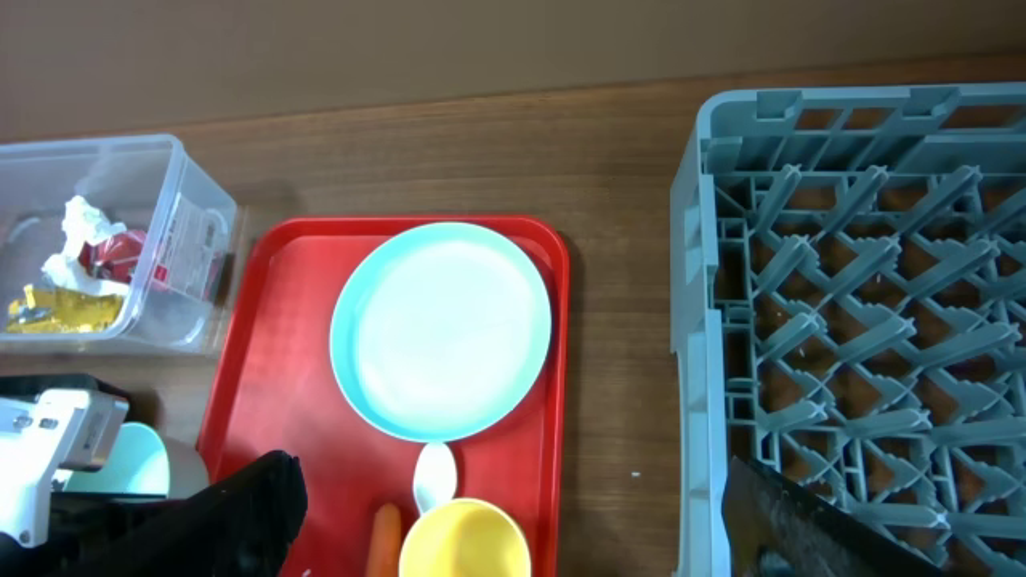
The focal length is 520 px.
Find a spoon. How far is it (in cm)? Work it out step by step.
Position in the image: (436, 464)
Opposite edges: (414, 479), (456, 479)
Size in the image = 456 - 414 = 42 px
True size: about 3.2 cm
Distance = focal length * true size / size in the image = 520 * 3.2 / 42 = 39.6 cm
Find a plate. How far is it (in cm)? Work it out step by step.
Position in the image: (443, 310)
Opposite edges: (331, 332), (550, 332)
Size in the image = 550 - 331 = 219 px
True size: about 18.4 cm
Distance = focal length * true size / size in the image = 520 * 18.4 / 219 = 43.7 cm
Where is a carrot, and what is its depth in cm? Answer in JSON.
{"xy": [387, 534], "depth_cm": 37.3}
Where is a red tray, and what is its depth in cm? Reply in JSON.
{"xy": [279, 407], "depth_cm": 44.1}
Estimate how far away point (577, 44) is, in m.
0.465
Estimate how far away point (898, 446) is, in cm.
34.7
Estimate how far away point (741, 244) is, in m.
0.409
